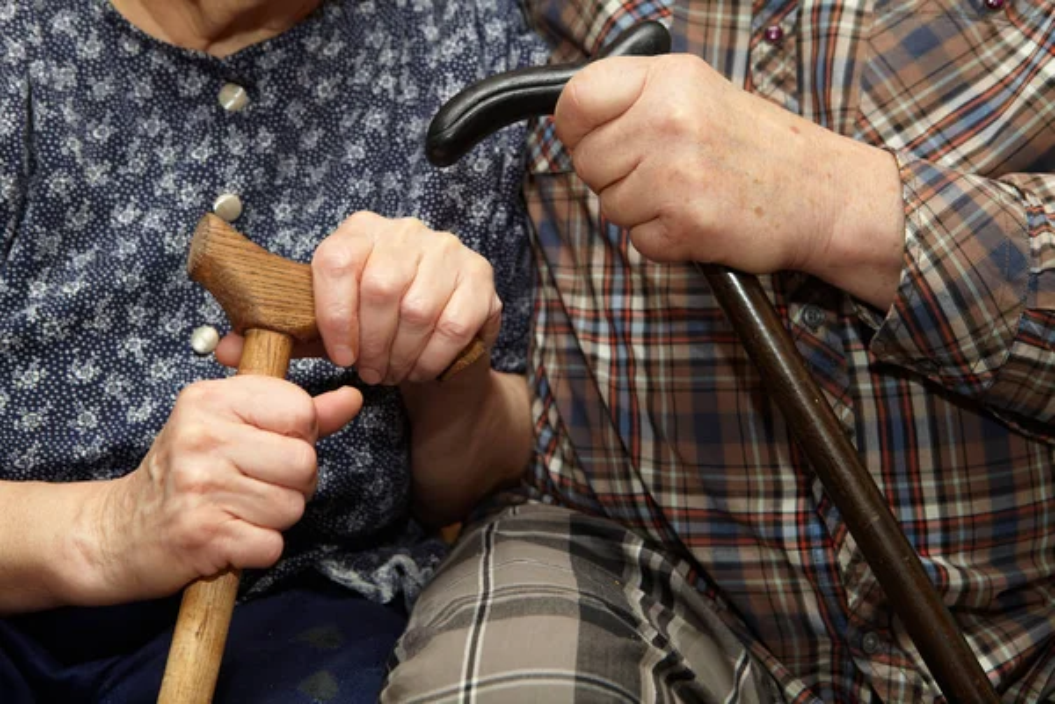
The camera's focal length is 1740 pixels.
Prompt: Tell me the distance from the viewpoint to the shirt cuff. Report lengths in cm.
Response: 84.8

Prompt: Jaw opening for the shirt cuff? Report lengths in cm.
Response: 10.5

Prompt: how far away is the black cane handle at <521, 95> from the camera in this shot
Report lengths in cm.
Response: 85.6

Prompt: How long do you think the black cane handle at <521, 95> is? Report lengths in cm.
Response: 13.1

